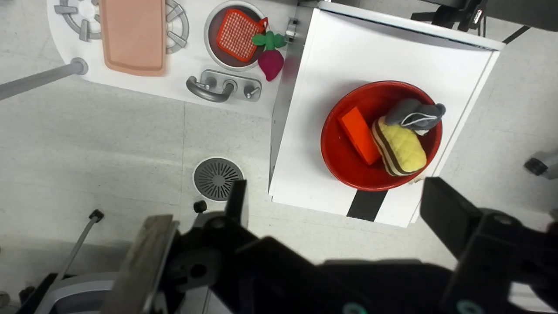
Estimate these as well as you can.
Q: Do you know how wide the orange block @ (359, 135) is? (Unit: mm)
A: Around 33 millimetres.
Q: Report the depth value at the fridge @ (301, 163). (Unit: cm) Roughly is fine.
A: Around 51 centimetres.
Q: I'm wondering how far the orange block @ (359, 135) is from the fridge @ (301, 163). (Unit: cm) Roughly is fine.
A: Around 10 centimetres.
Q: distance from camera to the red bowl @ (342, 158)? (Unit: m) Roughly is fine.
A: Around 0.49 metres.
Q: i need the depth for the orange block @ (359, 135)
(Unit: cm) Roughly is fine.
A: Around 46 centimetres.
